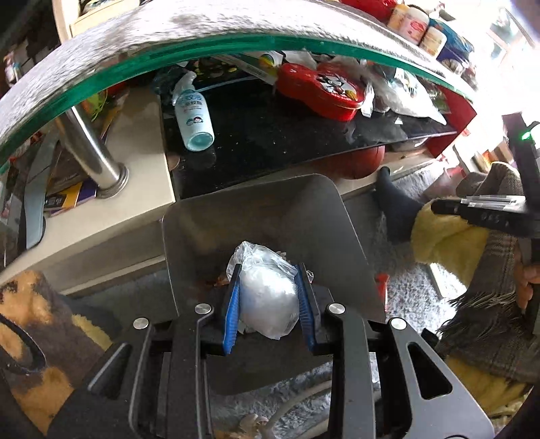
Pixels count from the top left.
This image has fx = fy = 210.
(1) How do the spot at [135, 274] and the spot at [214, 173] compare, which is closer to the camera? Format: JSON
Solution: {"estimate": "spot at [214, 173]"}
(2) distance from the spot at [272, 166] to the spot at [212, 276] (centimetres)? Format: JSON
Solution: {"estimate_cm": 14.9}
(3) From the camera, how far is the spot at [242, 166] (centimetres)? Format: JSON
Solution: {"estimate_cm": 24.4}
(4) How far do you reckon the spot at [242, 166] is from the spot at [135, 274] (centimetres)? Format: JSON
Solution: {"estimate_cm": 29.9}
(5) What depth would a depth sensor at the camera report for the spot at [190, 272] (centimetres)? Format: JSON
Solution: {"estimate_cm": 17.0}
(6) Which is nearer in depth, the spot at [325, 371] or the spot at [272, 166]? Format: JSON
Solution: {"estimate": "spot at [272, 166]"}
